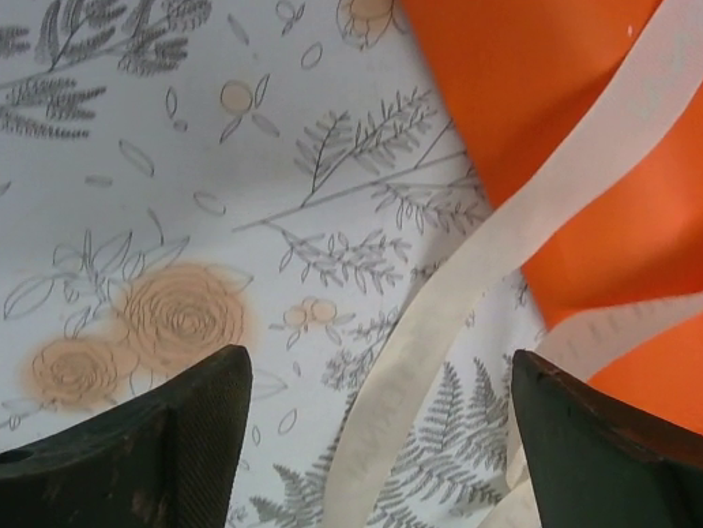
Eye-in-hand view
Prompt: Do we move right or left to line up with the printed ribbon at pixel (694, 25)?
Response: Right.

Prompt: Do we move right or left to line up with the orange paper at pixel (523, 44)?
Response: Right.

Prompt: How far is the orange paper at pixel (523, 44) beyond where the jaws currently end, along the gripper axis (centimeters)? No need to be exact.
Response: 6 cm.

Prompt: In the approach direction, what's the distance between the fingertips and the printed ribbon at pixel (694, 25) (centimeters)? No need to be exact.
Response: 6 cm.

